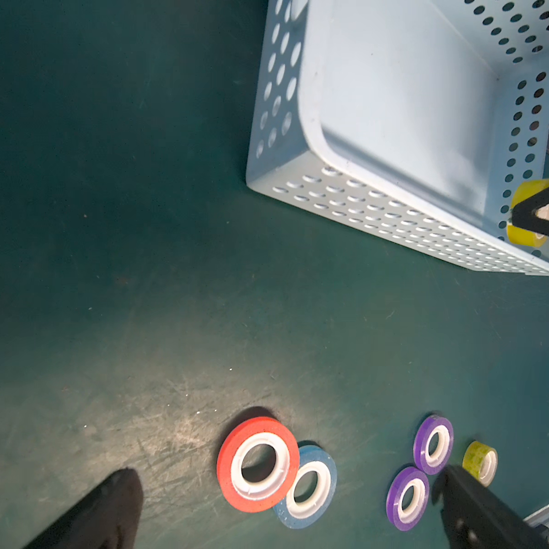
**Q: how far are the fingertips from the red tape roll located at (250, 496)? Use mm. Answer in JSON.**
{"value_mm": 128}

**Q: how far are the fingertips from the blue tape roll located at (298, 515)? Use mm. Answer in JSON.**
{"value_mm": 164}

